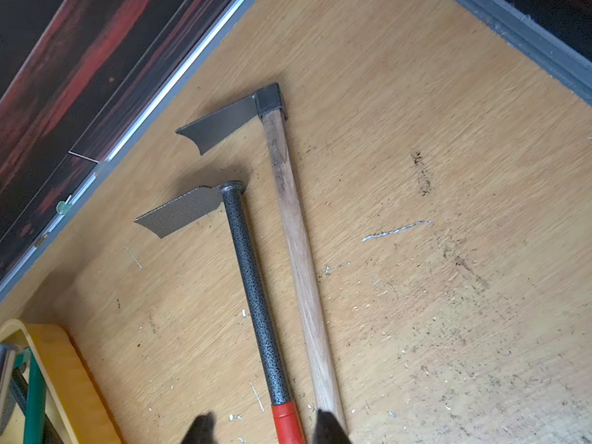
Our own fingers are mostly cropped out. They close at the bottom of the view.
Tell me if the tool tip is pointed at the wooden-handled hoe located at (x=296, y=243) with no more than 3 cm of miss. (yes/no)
no
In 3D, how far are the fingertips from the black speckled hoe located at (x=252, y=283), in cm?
25 cm
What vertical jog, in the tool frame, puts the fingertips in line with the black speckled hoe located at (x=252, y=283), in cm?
down: 10 cm
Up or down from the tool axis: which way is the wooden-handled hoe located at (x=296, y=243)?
down
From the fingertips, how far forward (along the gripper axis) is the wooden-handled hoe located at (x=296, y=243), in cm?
24 cm
